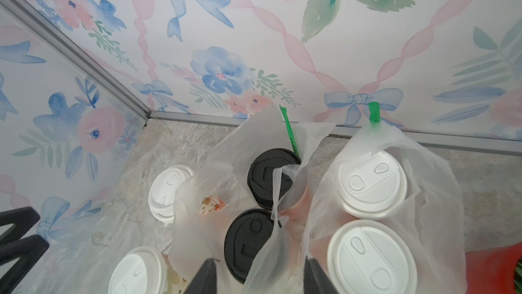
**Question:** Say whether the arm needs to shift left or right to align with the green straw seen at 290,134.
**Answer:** right

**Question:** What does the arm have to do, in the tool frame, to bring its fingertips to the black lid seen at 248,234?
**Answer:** left: 2.2 centimetres, then down: 14.0 centimetres, then forward: 14.8 centimetres

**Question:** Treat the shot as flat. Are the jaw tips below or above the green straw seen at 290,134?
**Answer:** below

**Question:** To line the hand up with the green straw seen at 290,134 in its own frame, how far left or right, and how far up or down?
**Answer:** right: 3.4 centimetres, then down: 4.1 centimetres

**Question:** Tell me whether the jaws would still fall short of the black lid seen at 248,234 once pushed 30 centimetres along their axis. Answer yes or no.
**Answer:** no

